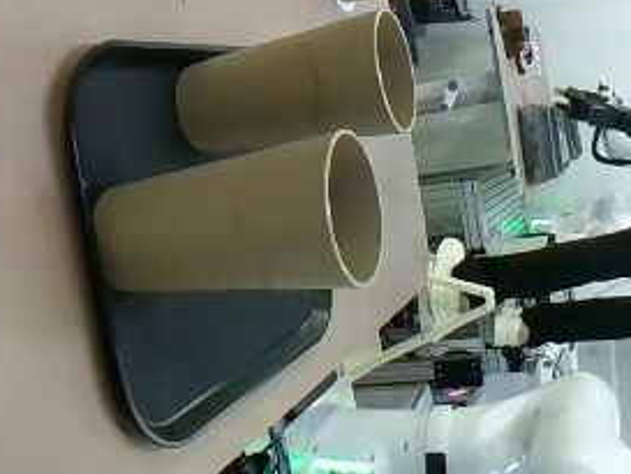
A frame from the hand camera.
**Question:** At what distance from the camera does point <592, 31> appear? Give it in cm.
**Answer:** 287.2 cm

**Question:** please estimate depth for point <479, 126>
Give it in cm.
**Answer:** 244.4 cm

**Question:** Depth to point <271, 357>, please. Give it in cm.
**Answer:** 68.4 cm

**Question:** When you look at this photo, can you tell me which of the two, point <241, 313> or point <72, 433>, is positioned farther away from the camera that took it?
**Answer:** point <241, 313>

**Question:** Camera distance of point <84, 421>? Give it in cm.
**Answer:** 45.2 cm

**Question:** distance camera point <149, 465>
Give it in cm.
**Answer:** 50.3 cm

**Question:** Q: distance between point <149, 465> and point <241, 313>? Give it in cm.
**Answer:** 18.2 cm

